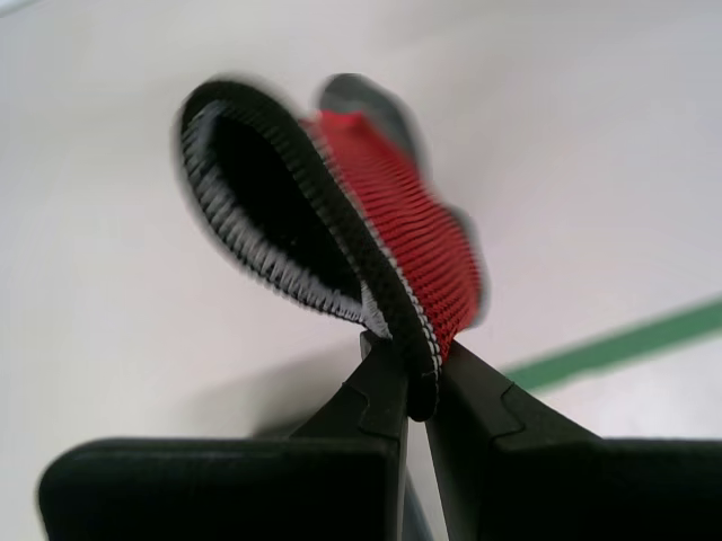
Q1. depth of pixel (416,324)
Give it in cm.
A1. 8.6 centimeters

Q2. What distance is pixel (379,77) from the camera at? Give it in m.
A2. 0.341 meters

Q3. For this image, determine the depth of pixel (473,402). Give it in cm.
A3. 6.6 centimeters

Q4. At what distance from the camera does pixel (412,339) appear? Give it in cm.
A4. 8.5 centimeters

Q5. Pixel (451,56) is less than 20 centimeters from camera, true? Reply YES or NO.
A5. NO

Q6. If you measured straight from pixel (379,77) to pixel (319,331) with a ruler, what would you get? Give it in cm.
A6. 20.4 centimeters

